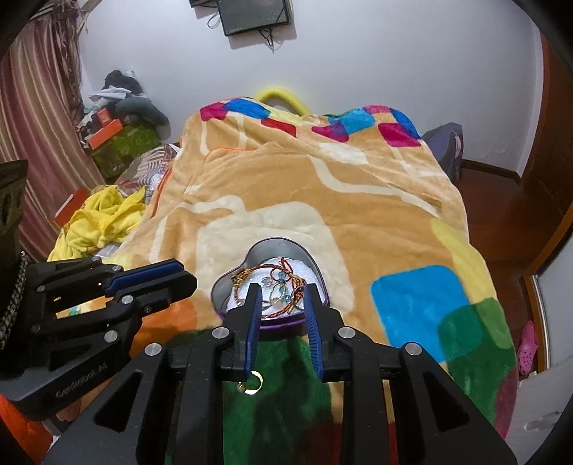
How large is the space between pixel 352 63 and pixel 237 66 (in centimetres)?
70.9

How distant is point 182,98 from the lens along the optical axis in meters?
1.292

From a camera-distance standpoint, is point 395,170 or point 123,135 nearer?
point 395,170

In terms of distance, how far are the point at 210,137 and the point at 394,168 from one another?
0.496 metres

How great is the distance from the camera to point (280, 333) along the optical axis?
167mm

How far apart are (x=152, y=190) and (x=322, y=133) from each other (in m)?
0.575

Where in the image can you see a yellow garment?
(104, 218)

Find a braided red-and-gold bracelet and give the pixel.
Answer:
(282, 310)

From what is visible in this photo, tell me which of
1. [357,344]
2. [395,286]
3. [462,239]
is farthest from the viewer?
[462,239]

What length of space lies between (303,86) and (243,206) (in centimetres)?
123.7

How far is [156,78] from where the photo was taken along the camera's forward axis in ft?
3.796

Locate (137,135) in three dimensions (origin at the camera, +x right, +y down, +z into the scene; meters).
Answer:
(-1.083, -0.778, 1.310)

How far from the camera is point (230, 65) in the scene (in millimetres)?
1085

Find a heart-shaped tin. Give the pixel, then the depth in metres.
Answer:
(265, 250), 0.224 metres

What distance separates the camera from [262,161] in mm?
340

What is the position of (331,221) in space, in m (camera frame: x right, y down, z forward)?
(0.063, -0.018, 0.266)

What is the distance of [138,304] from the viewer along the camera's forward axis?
9.9cm

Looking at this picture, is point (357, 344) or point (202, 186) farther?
point (202, 186)

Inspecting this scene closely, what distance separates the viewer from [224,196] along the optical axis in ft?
1.058

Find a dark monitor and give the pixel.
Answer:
(254, 14)

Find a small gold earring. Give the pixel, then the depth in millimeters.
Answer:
[252,383], 148 millimeters

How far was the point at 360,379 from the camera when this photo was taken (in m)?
0.052
